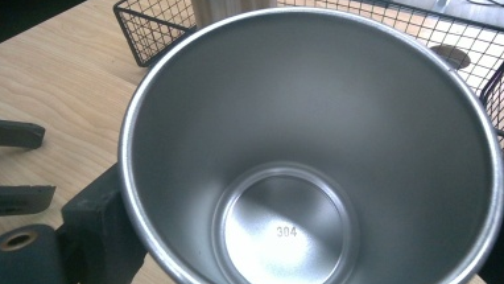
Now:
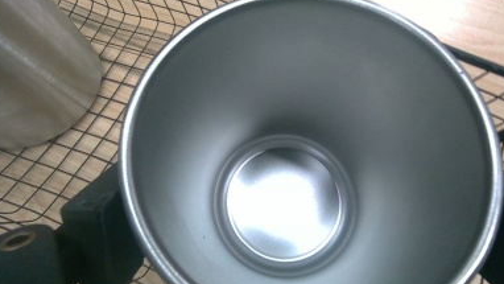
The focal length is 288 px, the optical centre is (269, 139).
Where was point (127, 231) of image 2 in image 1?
on the gripper
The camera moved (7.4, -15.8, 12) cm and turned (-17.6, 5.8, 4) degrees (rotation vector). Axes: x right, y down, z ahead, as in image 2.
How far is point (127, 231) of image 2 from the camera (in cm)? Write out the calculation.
In image 1: it moves with the camera, so can't triangulate
Depth ≈ 6.8 cm
